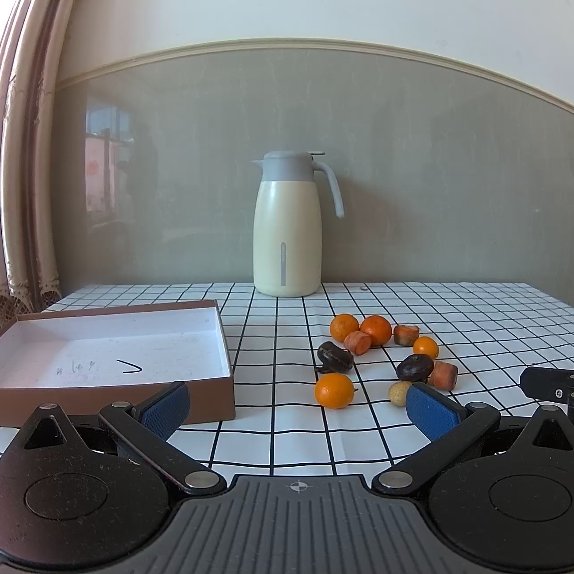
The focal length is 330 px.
**Question:** Is the box or the orange fruit at pixel (334, 389) the nearer one?
**Answer:** the orange fruit

**Question:** For the orange fruit at pixel (334, 389), is its width over 2.1 centimetres?
**Answer:** yep

**Question:** Let me know the depth of the jug. Report lengths in cm.
**Answer:** approximately 57.6 centimetres

